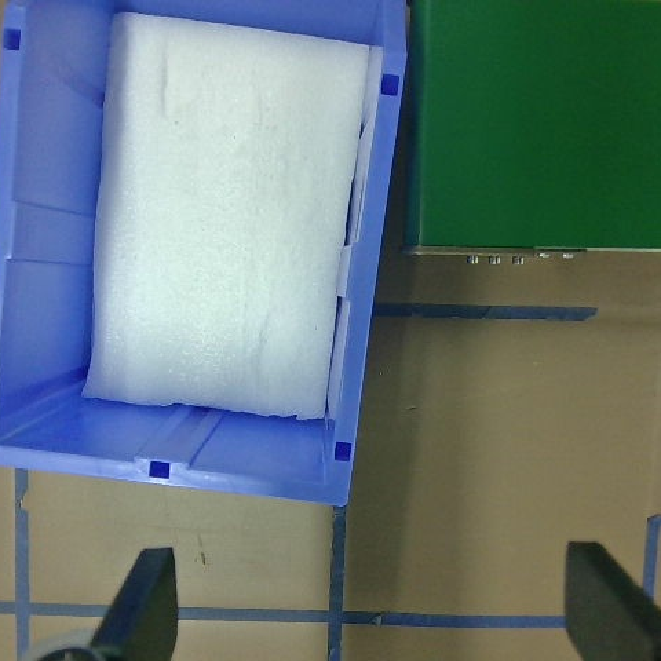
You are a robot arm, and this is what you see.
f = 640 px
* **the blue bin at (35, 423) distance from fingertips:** 28.0 centimetres
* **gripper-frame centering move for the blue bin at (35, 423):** 18.0 centimetres to the left / 2.0 centimetres down
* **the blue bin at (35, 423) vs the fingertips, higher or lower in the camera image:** higher
